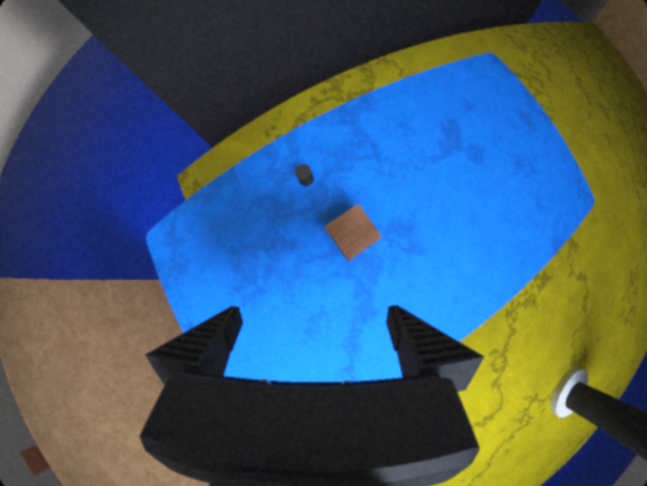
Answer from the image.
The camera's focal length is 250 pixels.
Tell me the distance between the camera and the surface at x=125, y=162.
106.8 centimetres.
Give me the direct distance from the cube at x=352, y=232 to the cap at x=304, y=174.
8.7 centimetres.
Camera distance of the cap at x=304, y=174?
27.3 centimetres.
